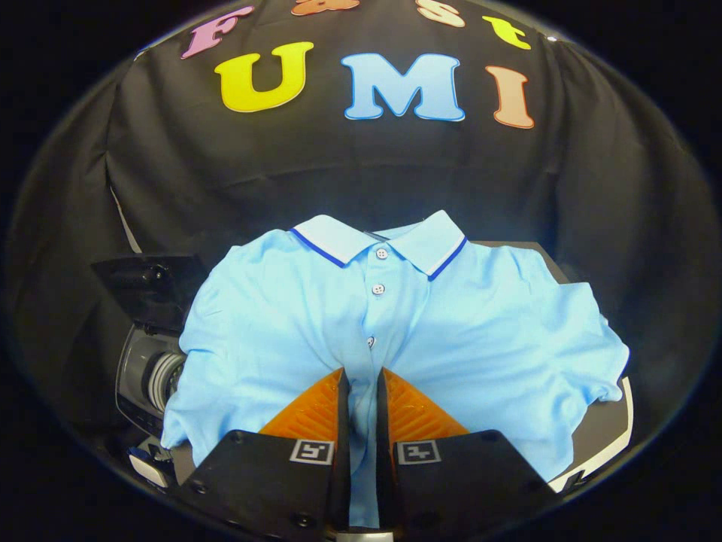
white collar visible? Yes
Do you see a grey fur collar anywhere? No
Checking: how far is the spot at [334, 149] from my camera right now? Approx. 673 mm
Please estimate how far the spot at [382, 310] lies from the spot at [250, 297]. Approx. 114 mm
